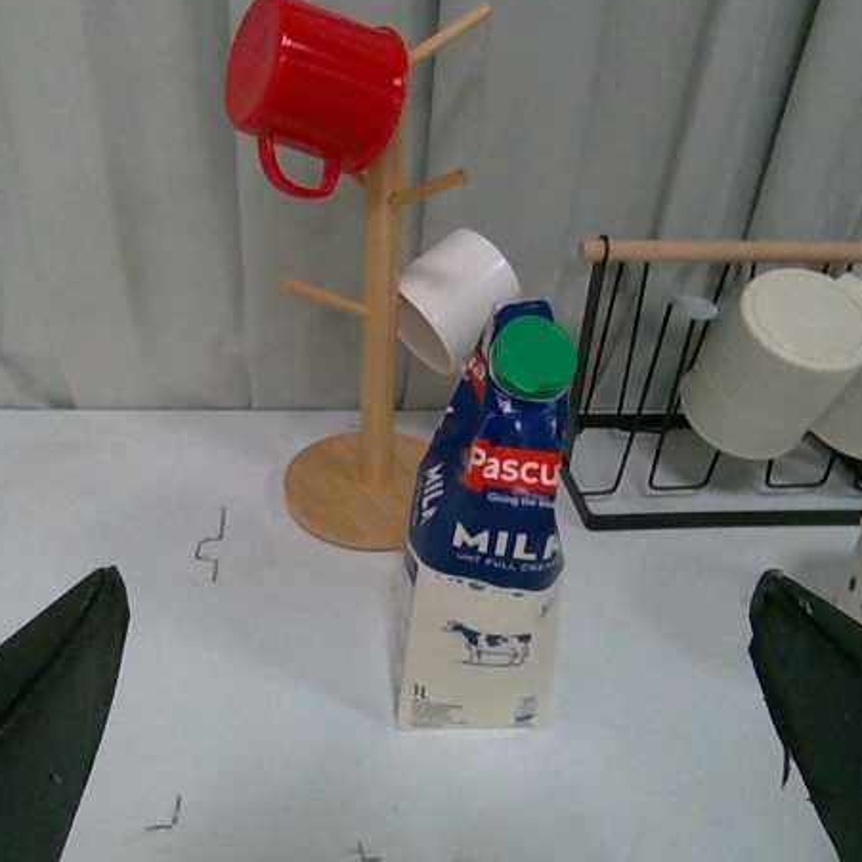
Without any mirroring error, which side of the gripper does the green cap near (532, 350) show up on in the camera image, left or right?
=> right
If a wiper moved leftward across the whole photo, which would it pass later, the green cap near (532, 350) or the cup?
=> the cup
